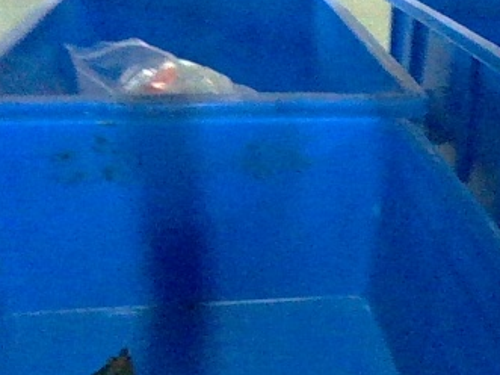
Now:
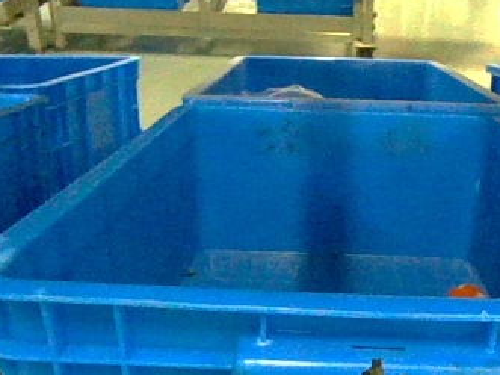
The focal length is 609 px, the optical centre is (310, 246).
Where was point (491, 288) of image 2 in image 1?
[395, 359]
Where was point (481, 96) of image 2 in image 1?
[377, 66]
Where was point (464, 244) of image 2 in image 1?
[360, 279]
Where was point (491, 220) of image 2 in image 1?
[394, 268]
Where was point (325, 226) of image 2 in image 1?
[173, 271]
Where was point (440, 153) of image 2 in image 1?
[323, 170]
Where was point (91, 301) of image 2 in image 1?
out of view
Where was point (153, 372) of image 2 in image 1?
out of view
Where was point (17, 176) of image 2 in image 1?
out of view
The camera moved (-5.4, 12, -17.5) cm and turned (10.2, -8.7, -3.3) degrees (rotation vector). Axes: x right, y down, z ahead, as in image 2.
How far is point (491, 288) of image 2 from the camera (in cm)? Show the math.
Match in image 1: (395, 359)
Lens distortion: small
With the camera's turn undone = (395, 359) rotated by (-10.2, 8.7, 3.3) degrees = (489, 491)
Parallax in y = 491 - 288 = 203 px
Pixels from centre = 491 - 246 = 245 px
Depth = (focal length × move down - pixels from centre × move ahead) / parallax = (609 × 12 - 245 × (-17.5)) / 203 = (7308 - (-4287.5)) / 203 = 11595.5 / 203 = 57.1 cm
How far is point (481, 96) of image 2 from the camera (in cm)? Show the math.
Match in image 1: (377, 66)
Lens distortion: small
With the camera's turn undone = (377, 66) rotated by (-10.2, 8.7, 3.3) degrees = (476, 182)
Parallax in y = 182 - 96 = 86 px
Pixels from centre = 182 - 246 = -64 px
Depth = (focal length × move down - pixels from centre × move ahead) / parallax = (609 × 12 - (-64) × (-17.5)) / 86 = (7308 - 1120) / 86 = 6188 / 86 = 72.0 cm
